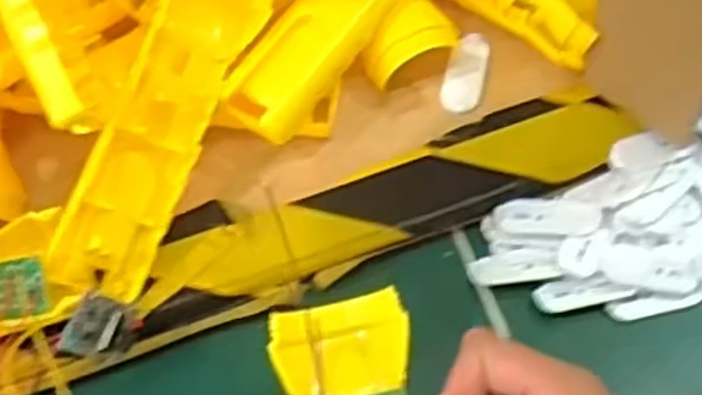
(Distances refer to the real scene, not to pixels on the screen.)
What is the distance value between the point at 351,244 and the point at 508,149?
9.2cm

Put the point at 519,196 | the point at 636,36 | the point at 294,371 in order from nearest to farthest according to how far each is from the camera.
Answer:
the point at 294,371
the point at 636,36
the point at 519,196

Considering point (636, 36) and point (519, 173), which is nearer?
point (636, 36)

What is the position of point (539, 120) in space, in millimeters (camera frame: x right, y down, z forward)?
(96, -39, 442)

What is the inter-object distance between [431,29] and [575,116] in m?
0.086

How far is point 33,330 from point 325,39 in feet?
0.601

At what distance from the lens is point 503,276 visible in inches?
16.62

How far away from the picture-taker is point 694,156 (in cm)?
43.5

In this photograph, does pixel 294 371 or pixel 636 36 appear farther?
pixel 636 36

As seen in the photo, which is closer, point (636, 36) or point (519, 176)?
point (636, 36)

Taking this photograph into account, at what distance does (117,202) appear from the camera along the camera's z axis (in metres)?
0.410

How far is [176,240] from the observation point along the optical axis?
42.3 cm

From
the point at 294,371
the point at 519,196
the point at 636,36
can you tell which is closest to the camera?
the point at 294,371

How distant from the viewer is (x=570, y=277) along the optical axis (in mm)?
415

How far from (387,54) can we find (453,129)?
0.170ft

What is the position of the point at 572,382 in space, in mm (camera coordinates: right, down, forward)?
(83, 69, 326)

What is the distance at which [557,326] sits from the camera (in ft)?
1.361

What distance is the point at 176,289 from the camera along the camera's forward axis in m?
0.414

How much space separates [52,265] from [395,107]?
0.178 metres

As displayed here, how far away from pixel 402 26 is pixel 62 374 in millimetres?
226

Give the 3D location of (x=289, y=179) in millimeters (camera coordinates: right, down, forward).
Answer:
(-30, -9, 440)

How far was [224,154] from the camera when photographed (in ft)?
1.447

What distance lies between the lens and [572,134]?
439mm
